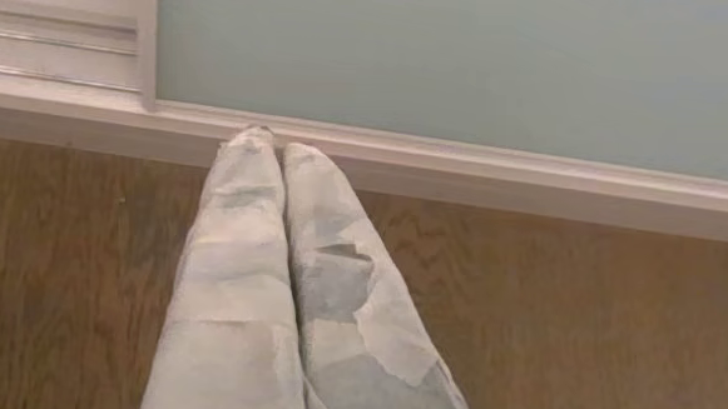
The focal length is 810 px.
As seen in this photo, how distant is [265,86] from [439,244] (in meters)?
0.238

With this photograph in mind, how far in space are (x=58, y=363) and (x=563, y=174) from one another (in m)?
0.474

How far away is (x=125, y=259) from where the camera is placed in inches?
27.80

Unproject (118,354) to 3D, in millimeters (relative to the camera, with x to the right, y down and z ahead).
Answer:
(-211, 130, 668)

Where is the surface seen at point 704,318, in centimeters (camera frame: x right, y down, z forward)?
(31.2, 10.7, 83.4)

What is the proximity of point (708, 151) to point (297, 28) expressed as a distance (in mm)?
374

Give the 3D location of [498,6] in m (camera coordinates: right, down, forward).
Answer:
(0.089, -0.137, 0.590)

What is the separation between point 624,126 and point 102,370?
1.573 feet

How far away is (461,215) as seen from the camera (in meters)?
0.813

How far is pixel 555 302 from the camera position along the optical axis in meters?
0.800

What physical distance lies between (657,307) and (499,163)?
0.215m

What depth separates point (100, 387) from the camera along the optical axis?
0.653m

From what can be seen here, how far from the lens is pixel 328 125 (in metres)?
0.714

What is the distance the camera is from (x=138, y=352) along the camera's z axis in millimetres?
650

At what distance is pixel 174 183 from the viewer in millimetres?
751

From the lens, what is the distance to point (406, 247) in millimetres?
783

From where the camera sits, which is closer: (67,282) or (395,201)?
(67,282)

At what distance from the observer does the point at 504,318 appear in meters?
0.778

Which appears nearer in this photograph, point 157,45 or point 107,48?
point 157,45

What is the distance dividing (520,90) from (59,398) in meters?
0.451

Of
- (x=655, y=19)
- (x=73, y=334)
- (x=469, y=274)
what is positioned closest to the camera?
(x=655, y=19)

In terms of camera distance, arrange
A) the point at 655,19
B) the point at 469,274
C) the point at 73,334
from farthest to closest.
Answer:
the point at 469,274
the point at 73,334
the point at 655,19

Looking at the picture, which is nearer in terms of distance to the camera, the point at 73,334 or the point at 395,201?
the point at 73,334
